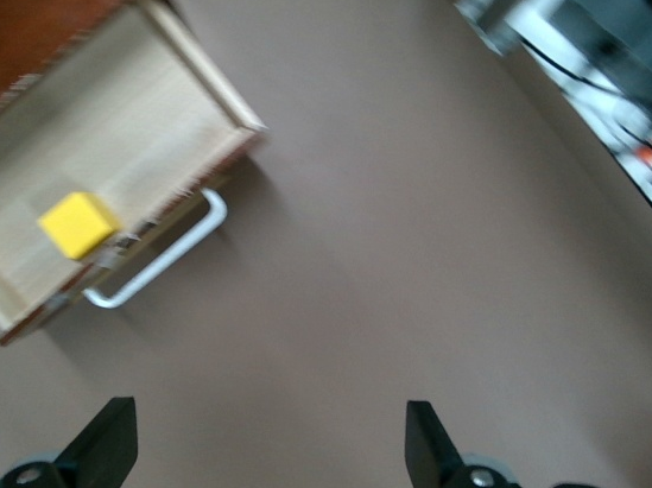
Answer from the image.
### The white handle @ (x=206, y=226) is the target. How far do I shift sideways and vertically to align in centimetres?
left by 8.8, then up by 4.3

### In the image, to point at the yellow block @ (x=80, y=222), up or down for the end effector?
up

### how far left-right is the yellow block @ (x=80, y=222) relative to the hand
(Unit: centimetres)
left by 20.4

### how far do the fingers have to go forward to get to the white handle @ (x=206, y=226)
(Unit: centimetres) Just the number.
31.5

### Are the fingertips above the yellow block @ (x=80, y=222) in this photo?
no

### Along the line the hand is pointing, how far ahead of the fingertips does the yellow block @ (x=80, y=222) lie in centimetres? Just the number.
28.7

